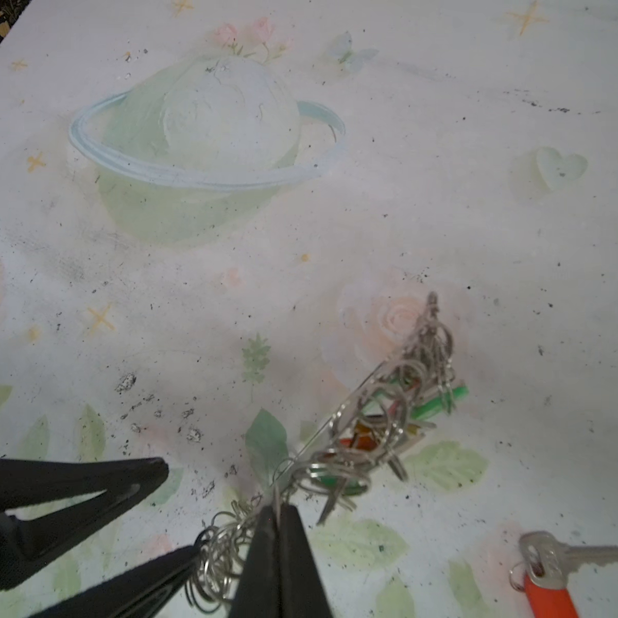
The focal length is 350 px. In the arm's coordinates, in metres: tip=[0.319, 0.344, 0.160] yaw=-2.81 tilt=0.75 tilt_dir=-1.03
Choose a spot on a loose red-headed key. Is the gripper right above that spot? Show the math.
Loose red-headed key: at (548, 583)
Where the gripper would land: (318, 466)
Error right in the image ≈ 0.129 m
Error up in the image ≈ -0.057 m
Image right, in the arm's axes = (cos(yaw), sin(yaw)) = (cos(-2.81), sin(-2.81)) = (-0.946, -0.326)
Image up, in the arm's axes = (-sin(yaw), cos(yaw)) = (0.326, -0.946)
Move = error right × image right + error up × image up = 0.129 × (-0.946, -0.326) + (-0.057) × (0.326, -0.946) = (-0.141, 0.012) m
Target = tip + move = (0.319, 0.344) + (-0.141, 0.012) = (0.178, 0.356) m
Length of the move = √((-0.141)² + 0.012²) = 0.142 m
Lined up (within 0.02 m)? 0.142 ≥ 0.02, so no
